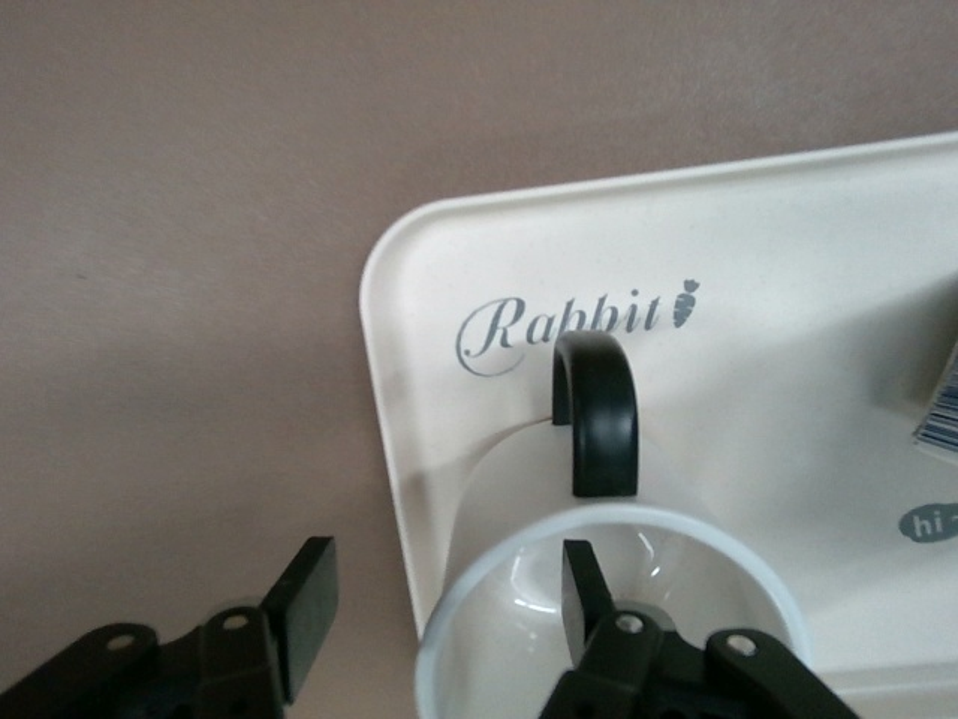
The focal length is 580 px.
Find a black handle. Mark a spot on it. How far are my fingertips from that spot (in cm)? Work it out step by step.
Where the fingertips would meet: at (447, 585), depth ≈ 16.4 cm
Black handle: at (598, 411), depth ≈ 13.8 cm
Ahead = object depth - fingertip depth = 13.8 - 16.4 = -2.6 cm
Right of the fingertips ≈ 3.7 cm
Down from the fingertips ≈ -5.1 cm
Distance = √(ahead² + right² + down²) = √((-2.6)² + 3.7² + (-5.1)²) = 6.8 cm
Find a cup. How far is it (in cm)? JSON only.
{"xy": [506, 510], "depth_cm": 15.0}
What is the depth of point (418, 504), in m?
0.220
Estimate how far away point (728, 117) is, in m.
0.193
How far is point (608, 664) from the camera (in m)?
0.100
